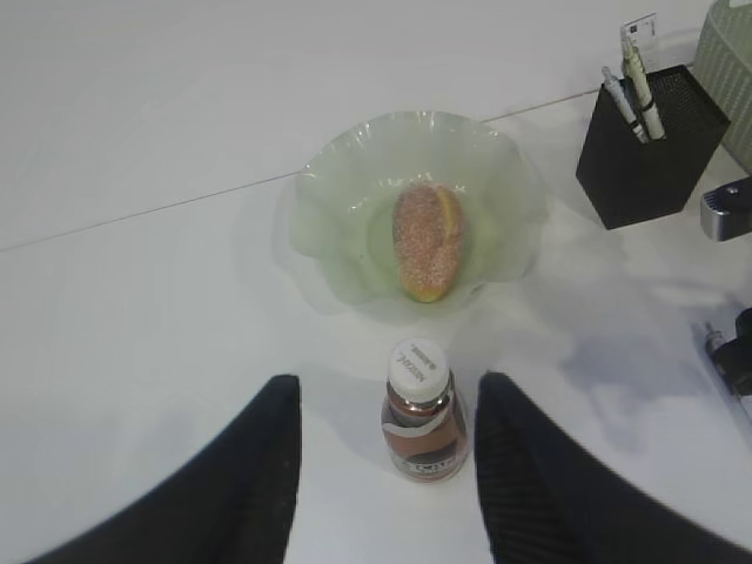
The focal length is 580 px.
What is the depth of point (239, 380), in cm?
48.5
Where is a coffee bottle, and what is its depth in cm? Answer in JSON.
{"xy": [423, 413], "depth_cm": 31.5}
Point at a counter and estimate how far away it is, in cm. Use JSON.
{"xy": [141, 294], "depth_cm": 54.1}
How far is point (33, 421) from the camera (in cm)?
48.5
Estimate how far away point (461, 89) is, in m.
0.644
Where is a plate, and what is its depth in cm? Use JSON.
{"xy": [334, 225], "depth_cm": 53.2}
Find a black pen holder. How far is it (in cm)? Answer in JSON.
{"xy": [648, 148], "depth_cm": 44.3}
